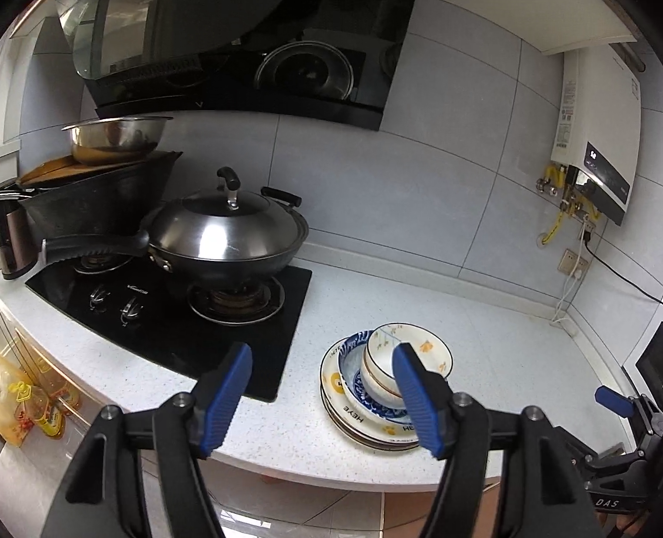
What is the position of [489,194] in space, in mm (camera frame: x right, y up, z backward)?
(431, 205, -618)

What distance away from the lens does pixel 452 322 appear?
620mm

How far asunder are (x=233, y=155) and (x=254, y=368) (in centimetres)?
53.5

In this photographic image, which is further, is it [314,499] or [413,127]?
[413,127]

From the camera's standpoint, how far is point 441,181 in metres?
0.620

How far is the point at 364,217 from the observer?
685mm

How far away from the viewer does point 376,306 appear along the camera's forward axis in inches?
24.23

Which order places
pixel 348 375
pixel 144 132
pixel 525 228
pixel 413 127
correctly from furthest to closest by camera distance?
1. pixel 525 228
2. pixel 413 127
3. pixel 144 132
4. pixel 348 375

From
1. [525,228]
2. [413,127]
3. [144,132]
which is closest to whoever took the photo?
[144,132]

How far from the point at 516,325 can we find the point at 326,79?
2.749ft

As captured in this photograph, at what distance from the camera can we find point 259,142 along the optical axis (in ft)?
1.995

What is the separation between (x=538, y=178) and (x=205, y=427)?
2.865 ft

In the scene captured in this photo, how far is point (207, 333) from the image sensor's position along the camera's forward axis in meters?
0.409

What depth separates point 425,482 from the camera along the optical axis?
25.2cm

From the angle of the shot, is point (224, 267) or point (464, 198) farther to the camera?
point (464, 198)

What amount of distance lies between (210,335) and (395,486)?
0.368m

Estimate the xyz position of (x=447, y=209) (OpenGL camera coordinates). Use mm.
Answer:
(309, 158, -653)

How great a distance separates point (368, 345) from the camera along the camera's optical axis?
0.318 metres

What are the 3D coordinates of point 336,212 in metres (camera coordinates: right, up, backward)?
(0.014, 0.146, -0.685)

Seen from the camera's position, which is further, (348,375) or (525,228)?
(525,228)

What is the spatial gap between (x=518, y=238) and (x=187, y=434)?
87.0 cm

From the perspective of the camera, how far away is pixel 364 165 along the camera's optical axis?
62.1cm

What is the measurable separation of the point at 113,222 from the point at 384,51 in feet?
2.072
